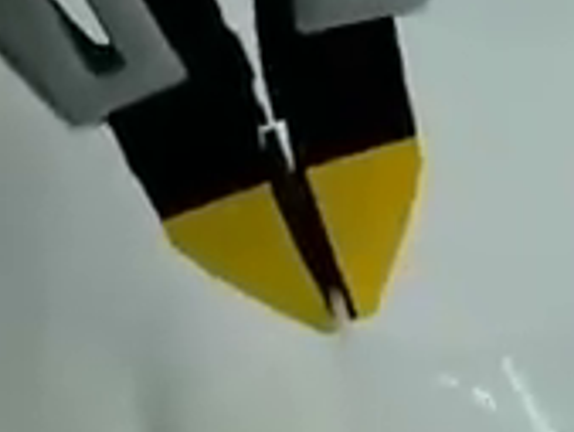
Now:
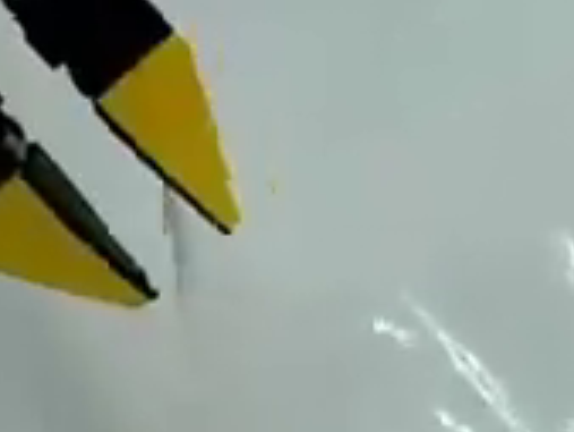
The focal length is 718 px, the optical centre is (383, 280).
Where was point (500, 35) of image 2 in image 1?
out of view
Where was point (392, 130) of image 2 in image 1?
[527, 164]
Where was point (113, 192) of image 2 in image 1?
hidden
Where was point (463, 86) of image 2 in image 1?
out of view
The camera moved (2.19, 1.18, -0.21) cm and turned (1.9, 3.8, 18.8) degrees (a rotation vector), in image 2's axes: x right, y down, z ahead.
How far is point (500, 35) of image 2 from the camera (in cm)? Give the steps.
Same point in image 1: out of view, so can't triangulate
Depth ≈ 44.5 cm
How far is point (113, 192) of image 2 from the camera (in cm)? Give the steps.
Same point in image 1: hidden, so can't triangulate
Depth ≈ 25.6 cm
